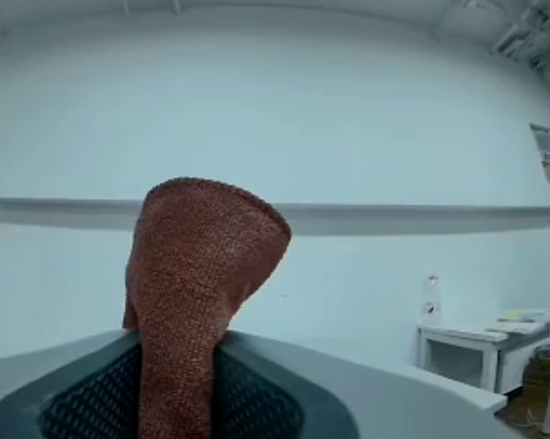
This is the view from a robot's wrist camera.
Could you check which is nearer to the camera, pixel (347, 89) or pixel (189, 129)? Reply in plain English.
Answer: The nearer one is pixel (189, 129).
which is nearer, pixel (345, 180) or pixel (416, 64)
Reply in plain English.
Answer: Pixel (345, 180), I think.
How far does the camera sit from pixel (216, 58)? I need it in feet. Reply in plain English.
Answer: That's 5.2ft.
Depth estimate for pixel (387, 352), please. I need it in feet. Reply in plain English.
Answer: Close to 5.2ft.
